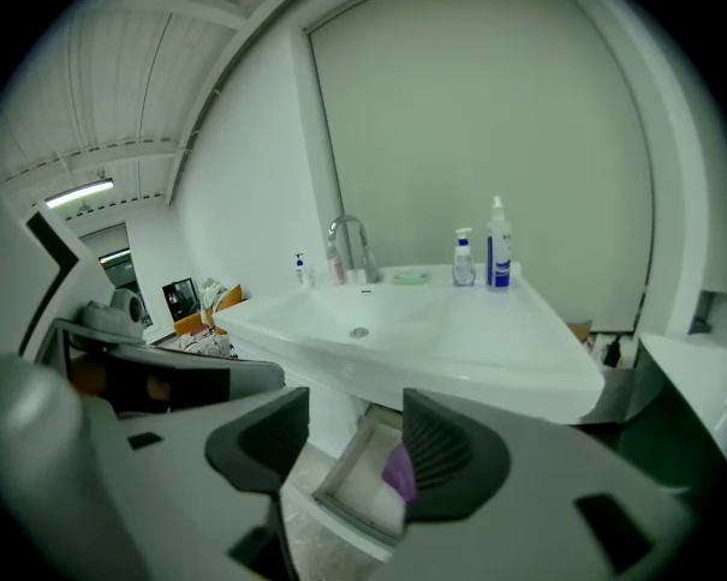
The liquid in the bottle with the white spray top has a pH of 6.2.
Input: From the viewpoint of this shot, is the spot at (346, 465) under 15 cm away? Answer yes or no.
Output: no
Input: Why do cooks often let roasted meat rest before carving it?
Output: Resting helps the meat hold on to its juices when it is cut.
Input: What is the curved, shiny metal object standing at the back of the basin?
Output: It is a faucet.
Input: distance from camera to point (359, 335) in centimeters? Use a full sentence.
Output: In camera coordinates, point (359, 335) has a depth of 60.3 cm.
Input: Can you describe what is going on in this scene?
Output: A gripper with two dark-tipped jaws is held in front of a white sink with several bottles along its back edge. Behind the sink is a large pale panel, and to the left the room opens out under a white ceiling with a long bright light.
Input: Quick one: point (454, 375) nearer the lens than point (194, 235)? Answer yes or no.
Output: yes
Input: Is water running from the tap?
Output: No, there is no water coming out of the tap.
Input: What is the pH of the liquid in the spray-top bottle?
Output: A pH of 6.2.
